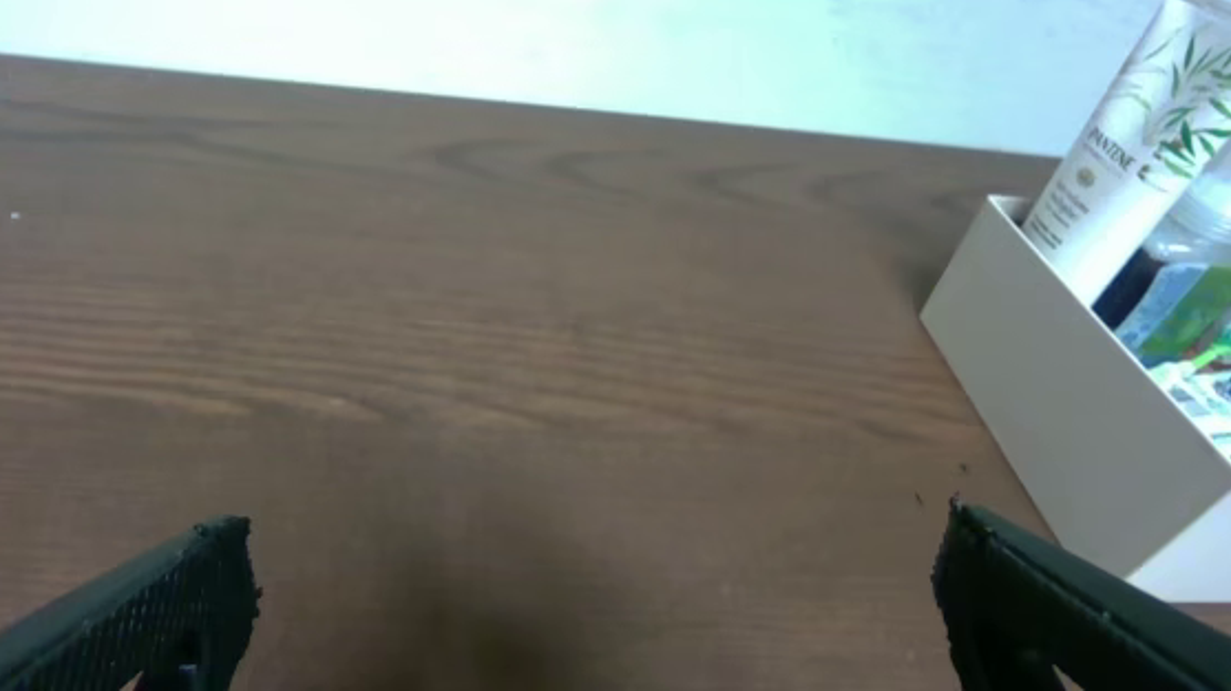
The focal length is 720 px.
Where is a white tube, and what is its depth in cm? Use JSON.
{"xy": [1203, 69], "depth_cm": 30.0}
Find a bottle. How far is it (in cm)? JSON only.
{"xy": [1203, 257], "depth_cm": 35.9}
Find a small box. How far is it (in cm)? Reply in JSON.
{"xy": [1154, 506], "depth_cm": 28.4}
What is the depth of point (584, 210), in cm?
50.0
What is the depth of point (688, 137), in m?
0.606
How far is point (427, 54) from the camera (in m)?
0.584
